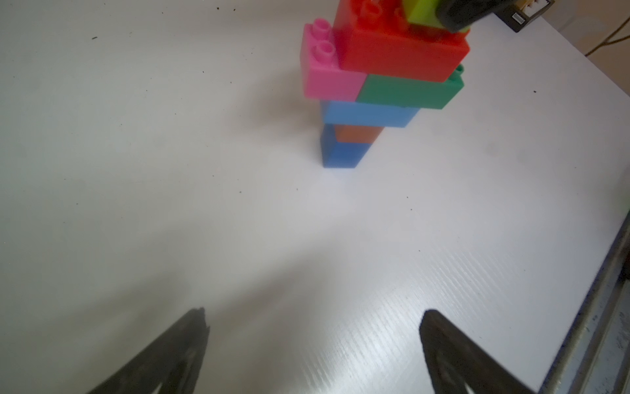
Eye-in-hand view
To face the short blue brick at column 340, row 112 head-on, the hand should translate 0.6 in to the right and 2.8 in up.
Right now, the pink toy block is 4.1 in from the gripper tips.
From the lens, the short blue brick at column 340, row 112 is about 5.1 in away.
